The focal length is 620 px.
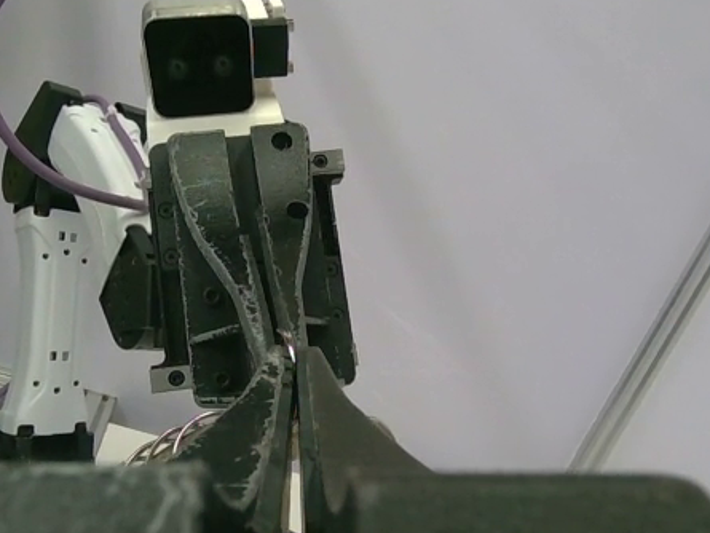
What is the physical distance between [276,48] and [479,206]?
0.630 meters

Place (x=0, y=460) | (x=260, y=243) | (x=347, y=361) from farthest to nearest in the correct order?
(x=0, y=460) > (x=347, y=361) > (x=260, y=243)

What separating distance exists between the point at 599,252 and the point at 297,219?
782mm

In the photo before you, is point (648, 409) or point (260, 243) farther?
point (648, 409)

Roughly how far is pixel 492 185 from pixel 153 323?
0.611 m

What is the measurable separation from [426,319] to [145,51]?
0.701 metres

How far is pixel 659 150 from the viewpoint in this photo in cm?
86.8

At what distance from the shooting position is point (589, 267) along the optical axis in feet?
2.979

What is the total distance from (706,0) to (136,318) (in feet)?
2.674

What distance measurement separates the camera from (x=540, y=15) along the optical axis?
785 millimetres

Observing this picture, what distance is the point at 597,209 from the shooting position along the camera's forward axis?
88.2cm

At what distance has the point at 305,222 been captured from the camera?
0.685 feet

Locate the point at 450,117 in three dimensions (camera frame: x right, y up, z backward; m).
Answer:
(0.120, 0.189, -0.807)

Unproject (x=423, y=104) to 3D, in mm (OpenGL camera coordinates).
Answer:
(84, 203, -796)

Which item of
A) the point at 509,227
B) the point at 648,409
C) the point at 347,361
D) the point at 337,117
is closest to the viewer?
the point at 347,361

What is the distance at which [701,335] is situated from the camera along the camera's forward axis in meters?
0.913

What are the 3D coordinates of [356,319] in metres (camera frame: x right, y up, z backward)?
(0.001, -0.075, -0.875)

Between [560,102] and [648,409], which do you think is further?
[648,409]

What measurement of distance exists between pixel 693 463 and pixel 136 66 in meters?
0.927

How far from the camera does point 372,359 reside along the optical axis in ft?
2.950

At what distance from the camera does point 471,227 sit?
859 mm

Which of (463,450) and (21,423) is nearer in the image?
(21,423)

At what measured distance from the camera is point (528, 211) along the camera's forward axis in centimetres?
86.6
